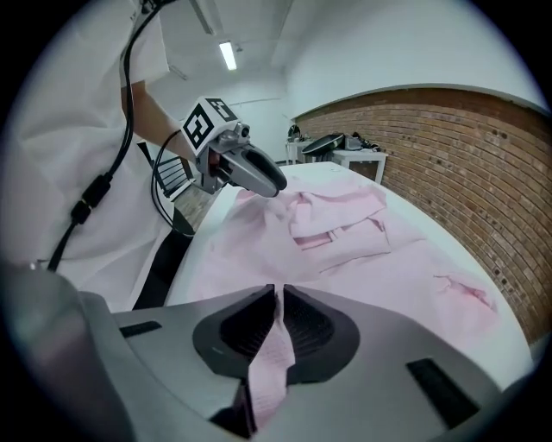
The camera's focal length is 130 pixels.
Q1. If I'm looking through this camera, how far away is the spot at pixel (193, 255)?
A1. 226 millimeters

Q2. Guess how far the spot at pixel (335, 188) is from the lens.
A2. 367 millimeters

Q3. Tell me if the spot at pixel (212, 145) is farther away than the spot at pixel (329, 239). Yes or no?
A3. no

